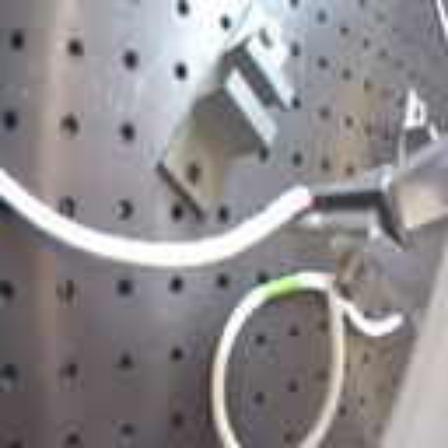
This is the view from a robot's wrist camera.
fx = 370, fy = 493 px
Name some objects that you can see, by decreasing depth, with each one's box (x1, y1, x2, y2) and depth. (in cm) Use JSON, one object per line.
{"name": "metal bracket", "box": [396, 88, 438, 161], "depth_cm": 25.8}
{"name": "white cable", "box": [343, 301, 402, 340], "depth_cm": 22.4}
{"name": "metal bracket", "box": [161, 7, 294, 217], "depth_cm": 15.6}

